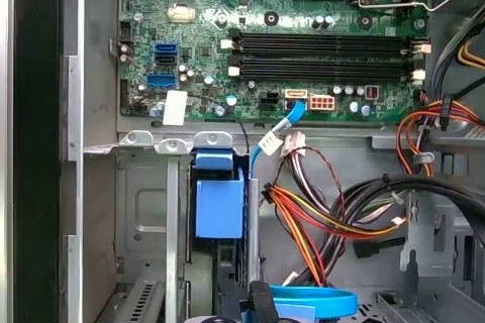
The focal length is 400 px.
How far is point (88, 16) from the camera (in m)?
0.249
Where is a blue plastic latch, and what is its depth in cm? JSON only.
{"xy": [219, 198], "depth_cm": 17.9}
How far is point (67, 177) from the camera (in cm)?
17.0
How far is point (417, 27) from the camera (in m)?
0.316
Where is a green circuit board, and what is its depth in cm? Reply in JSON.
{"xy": [183, 4], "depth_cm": 31.5}
